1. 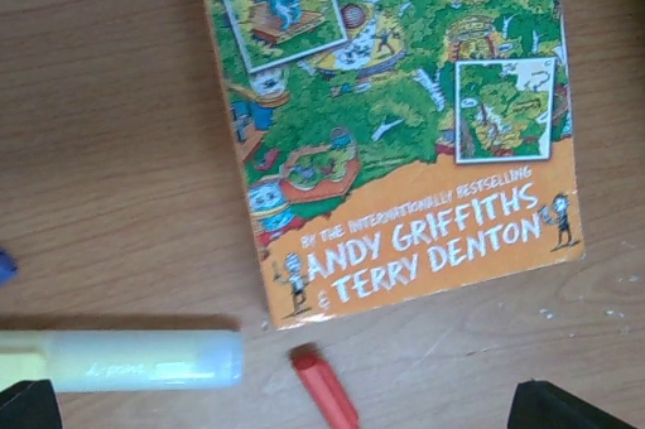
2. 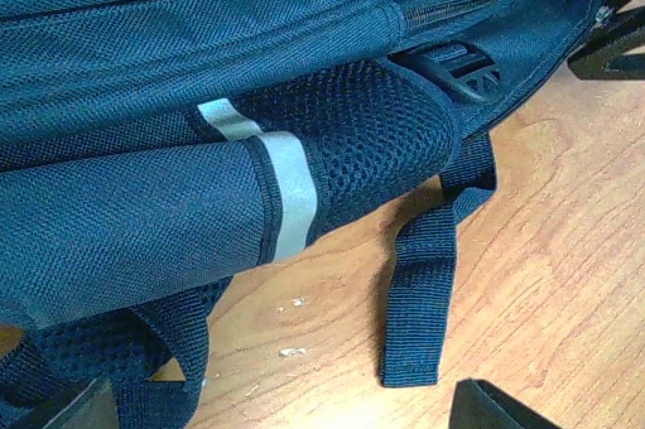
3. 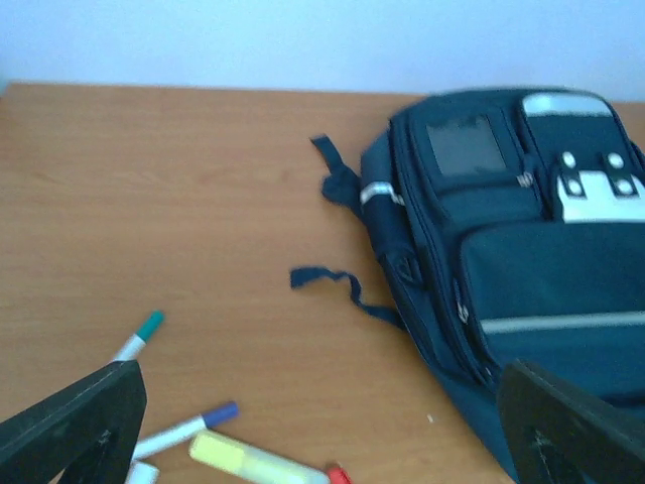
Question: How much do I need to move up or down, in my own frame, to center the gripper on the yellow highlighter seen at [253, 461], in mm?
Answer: Down 226 mm

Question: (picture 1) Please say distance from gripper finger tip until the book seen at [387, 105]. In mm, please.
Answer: About 126 mm

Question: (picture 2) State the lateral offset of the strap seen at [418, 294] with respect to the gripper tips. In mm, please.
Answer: Right 53 mm

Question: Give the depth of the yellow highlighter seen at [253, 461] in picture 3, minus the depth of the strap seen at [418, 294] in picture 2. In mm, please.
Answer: 128 mm

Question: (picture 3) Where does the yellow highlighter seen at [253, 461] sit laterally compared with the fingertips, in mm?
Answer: Left 55 mm

